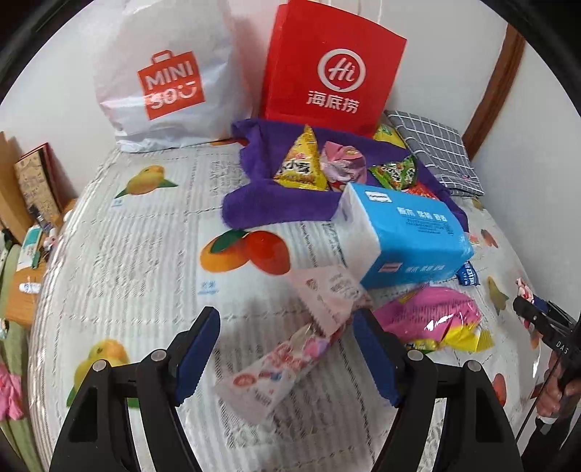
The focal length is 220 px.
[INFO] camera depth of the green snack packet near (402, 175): 0.309 m
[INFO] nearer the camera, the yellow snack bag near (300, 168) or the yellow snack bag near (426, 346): The yellow snack bag near (426, 346)
